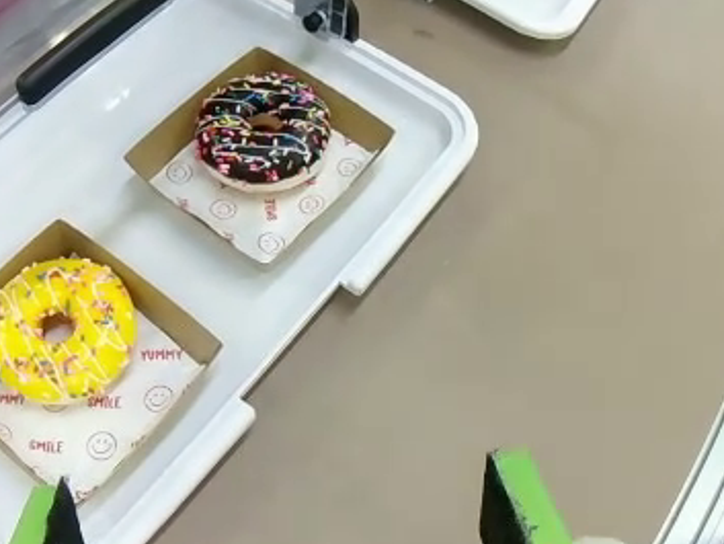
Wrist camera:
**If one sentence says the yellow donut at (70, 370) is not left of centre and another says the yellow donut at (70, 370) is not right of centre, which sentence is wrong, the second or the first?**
the first

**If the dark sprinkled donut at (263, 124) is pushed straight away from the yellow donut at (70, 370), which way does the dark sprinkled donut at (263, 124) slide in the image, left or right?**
right

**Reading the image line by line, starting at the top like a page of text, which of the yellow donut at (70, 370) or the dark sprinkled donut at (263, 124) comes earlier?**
the dark sprinkled donut

